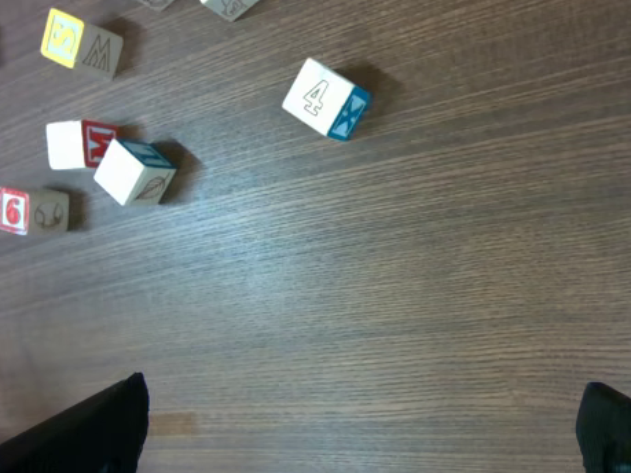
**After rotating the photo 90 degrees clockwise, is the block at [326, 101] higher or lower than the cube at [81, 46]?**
lower

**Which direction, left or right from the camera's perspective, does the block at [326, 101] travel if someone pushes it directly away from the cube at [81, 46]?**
right

